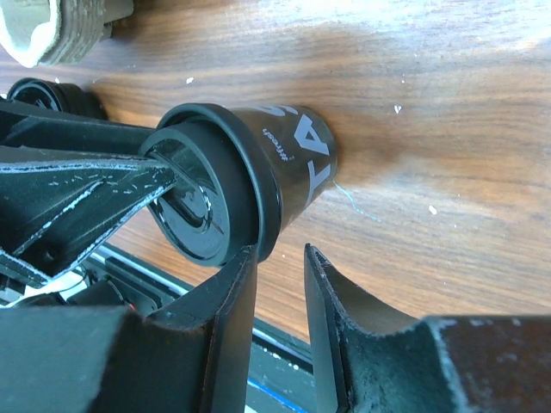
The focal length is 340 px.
1. How far back from the lens is the point at 372,90?
Roughly 20.0 cm
2. Give the depth of the point at 263,241 relative to the camera.
Roughly 15.3 cm
3. How far into the scene is the point at 437,335, counting from the camera?
Roughly 3.2 cm
4. Could you work out the distance between the point at 258,388 and the point at 372,90?
Roughly 34.5 cm
5. Quick sanity check: the point at 392,296 more than 20 cm out from the camera? Write 1 for yes and 0 for no.
1
6. What is the depth value of the point at 89,29?
Roughly 25.3 cm
7. How far does the point at 89,29 sit from the point at 392,296?
Roughly 30.2 cm
8. which one is more distant the point at 258,388 or the point at 306,114
The point at 258,388
